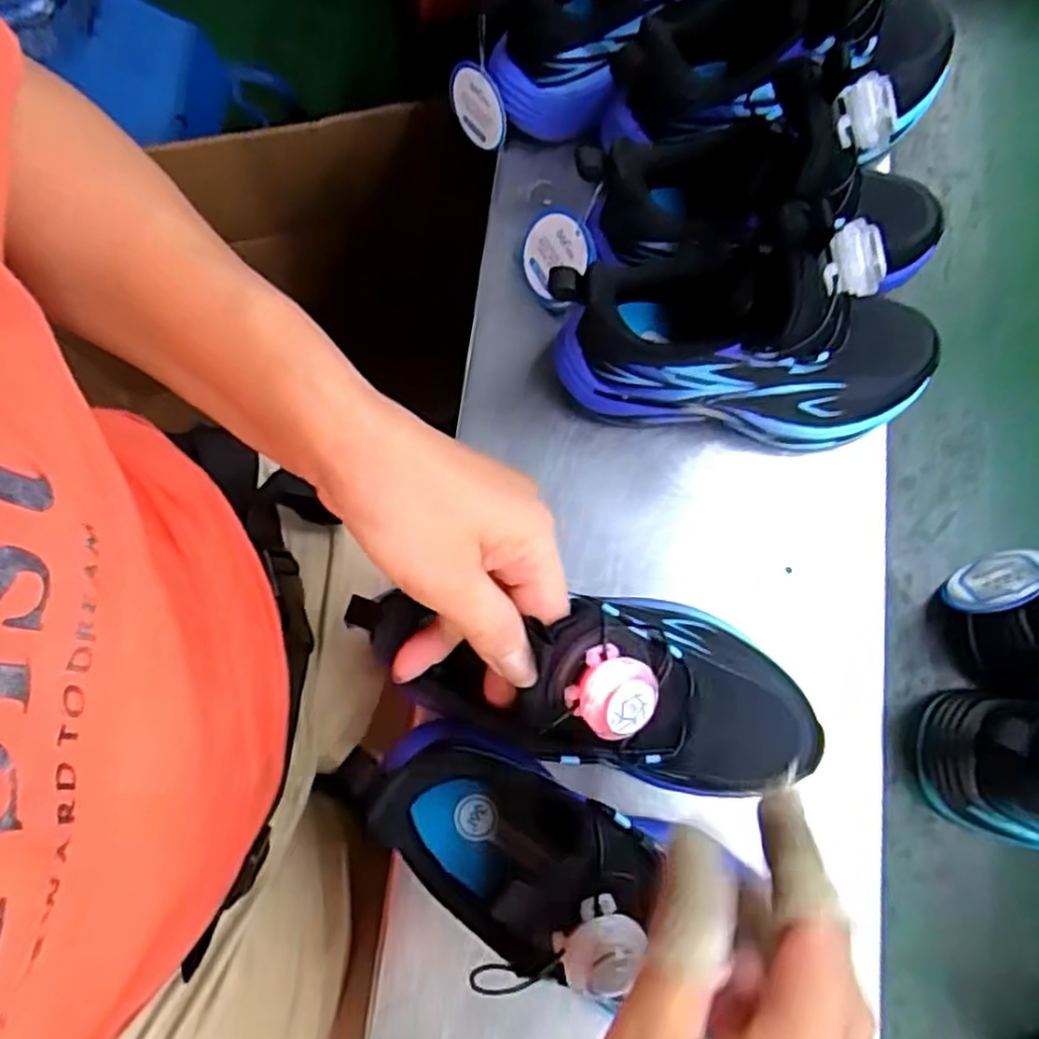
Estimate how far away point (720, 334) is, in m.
0.320
